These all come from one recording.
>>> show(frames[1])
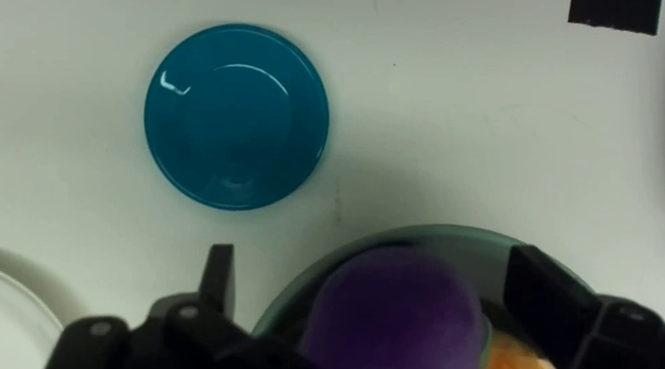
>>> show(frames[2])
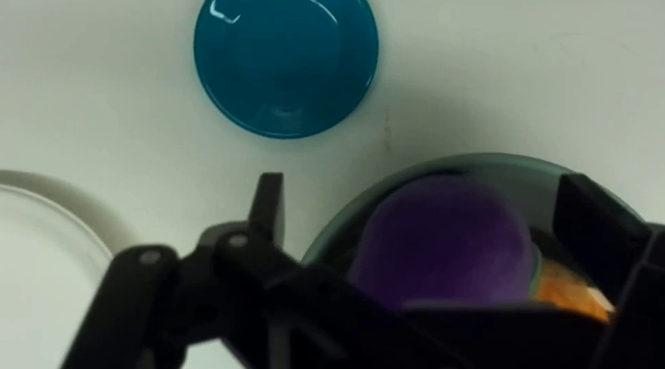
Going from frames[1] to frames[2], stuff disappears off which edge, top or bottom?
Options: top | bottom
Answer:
top
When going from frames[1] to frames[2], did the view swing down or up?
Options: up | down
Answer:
down
